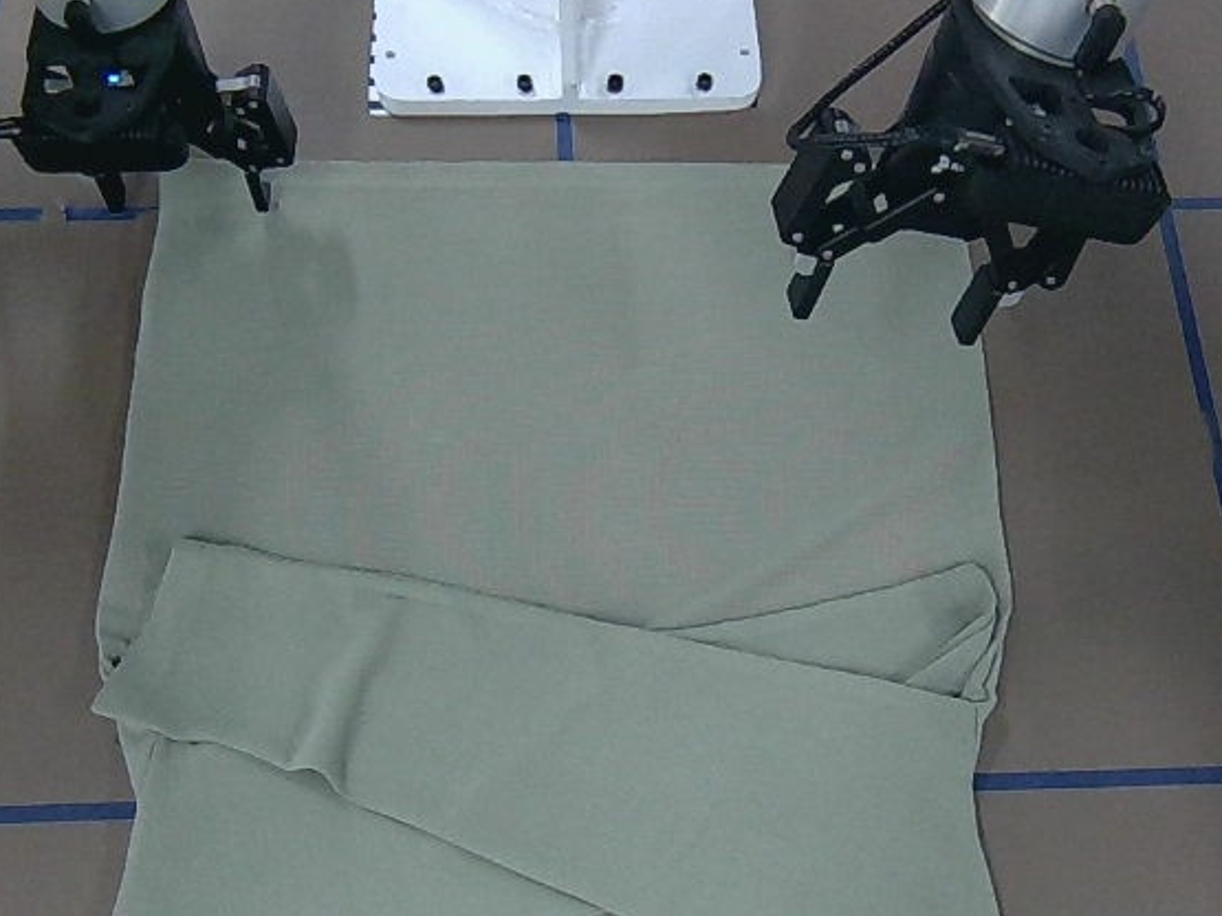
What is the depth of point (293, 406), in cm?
92.3
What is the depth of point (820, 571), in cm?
89.1
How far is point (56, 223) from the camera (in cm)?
97.2
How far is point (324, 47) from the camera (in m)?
1.049
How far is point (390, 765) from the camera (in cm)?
82.3
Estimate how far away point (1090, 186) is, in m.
0.595
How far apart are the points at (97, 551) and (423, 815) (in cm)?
25.5
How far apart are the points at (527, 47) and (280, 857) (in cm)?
57.0
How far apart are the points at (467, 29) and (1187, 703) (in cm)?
65.1
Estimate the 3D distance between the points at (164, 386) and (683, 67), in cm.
40.7
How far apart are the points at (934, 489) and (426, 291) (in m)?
0.343
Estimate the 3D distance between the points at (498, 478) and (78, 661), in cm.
25.9
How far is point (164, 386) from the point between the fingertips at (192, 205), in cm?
13.2
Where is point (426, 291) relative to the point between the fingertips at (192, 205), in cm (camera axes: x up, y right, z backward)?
-5.7, 15.1, 0.9
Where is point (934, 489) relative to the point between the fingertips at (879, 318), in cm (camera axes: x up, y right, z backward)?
-7.6, 5.3, -15.1
